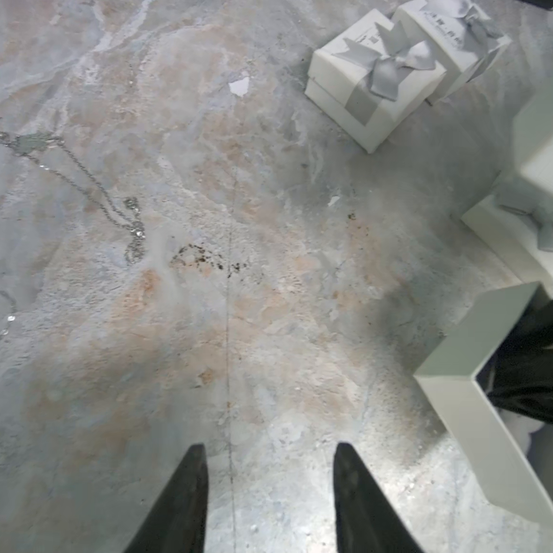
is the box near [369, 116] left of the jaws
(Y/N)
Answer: N
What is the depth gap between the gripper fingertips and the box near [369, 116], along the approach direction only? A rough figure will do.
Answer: 19 cm
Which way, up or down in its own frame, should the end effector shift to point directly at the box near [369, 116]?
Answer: up
